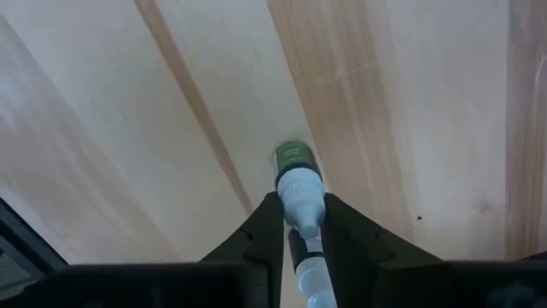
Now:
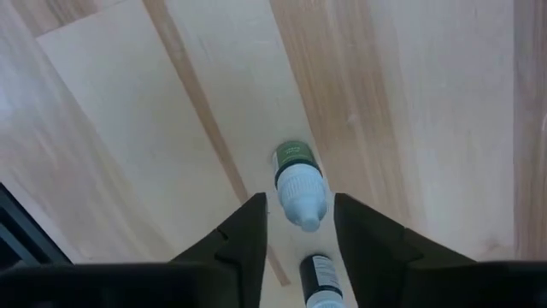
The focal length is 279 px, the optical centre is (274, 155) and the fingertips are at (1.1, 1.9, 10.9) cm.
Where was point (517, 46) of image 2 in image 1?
out of view
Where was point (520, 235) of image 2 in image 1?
[512, 194]
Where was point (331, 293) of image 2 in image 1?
[319, 260]
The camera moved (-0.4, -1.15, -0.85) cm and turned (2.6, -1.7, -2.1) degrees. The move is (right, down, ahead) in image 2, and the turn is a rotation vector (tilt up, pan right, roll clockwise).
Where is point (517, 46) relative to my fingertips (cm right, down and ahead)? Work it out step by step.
Match in image 1: out of view, so can't triangulate
Depth ≈ 11.5 cm
Right of the camera ≈ 10.2 cm
Down from the camera ≈ -4.5 cm
From the fingertips = (right, down, depth) - fingertips = (10.2, -4.5, 11.5) - (1.1, 1.9, 10.9) = (9.1, -6.4, 0.6) cm
Would the fingertips close on that exact spot? no
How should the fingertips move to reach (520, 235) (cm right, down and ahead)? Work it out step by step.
Match in image 1: (512, 194)
Lens distortion: small
Corrected for the turn = (512, 194) rotated by (-2.6, 1.7, 2.1) degrees = (527, 217)
Shift in y = 217 - 235 = -18 px
Pixels from centre = 217 - 155 = 62 px
Depth = (focal length · move down - pixels from centre · move ahead) / shift = (279 · (-1.15) - 62 · (-0.85)) / (-18) = (-320.85 - (-52.7)) / (-18) = -268.15 / (-18) = 14.9 cm
Right of the camera ≈ 13.4 cm
Down from the camera ≈ 4.4 cm
From the fingertips = (right, down, depth) - fingertips = (13.4, 4.4, 14.9) - (1.1, 1.9, 10.9) = (12.3, 2.5, 4.0) cm
Would the fingertips close on that exact spot? no
